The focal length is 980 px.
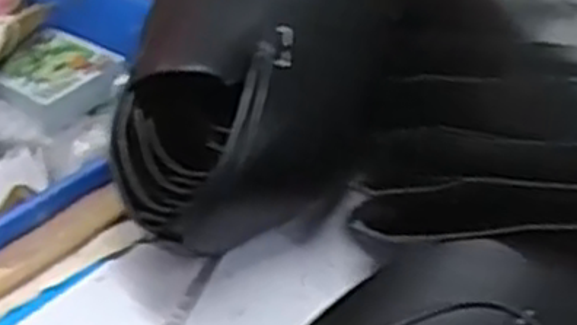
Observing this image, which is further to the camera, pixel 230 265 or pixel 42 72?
pixel 42 72

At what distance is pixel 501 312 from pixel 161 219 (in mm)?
198

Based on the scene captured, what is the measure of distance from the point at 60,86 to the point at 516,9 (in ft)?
1.495

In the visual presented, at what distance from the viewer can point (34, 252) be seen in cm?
61.6

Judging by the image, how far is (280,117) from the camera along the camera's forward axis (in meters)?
0.570

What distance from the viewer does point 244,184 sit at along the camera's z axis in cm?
56.1

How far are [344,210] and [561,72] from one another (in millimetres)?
170

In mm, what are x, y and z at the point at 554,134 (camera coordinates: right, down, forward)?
(138, -15, 520)

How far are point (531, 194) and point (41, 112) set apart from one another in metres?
0.503

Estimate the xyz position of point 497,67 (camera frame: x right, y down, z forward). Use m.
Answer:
(0.115, -0.052, 0.547)

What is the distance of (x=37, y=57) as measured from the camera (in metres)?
0.920

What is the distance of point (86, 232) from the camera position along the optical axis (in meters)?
0.628

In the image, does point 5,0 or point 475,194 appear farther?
point 5,0

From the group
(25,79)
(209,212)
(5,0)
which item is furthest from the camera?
(5,0)

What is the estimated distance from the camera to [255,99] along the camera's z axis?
1.845ft

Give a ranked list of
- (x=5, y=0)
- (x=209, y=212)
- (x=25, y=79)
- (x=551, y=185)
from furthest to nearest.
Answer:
(x=5, y=0) → (x=25, y=79) → (x=209, y=212) → (x=551, y=185)

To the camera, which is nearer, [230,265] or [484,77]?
[484,77]

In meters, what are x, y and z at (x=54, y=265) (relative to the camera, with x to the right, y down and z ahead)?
(-0.147, 0.065, 0.608)

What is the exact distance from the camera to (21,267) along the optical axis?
0.606 metres

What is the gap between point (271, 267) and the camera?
23.88 inches

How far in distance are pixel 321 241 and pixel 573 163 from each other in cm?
17.4

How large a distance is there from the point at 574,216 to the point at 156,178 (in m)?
0.231

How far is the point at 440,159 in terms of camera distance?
1.788 feet
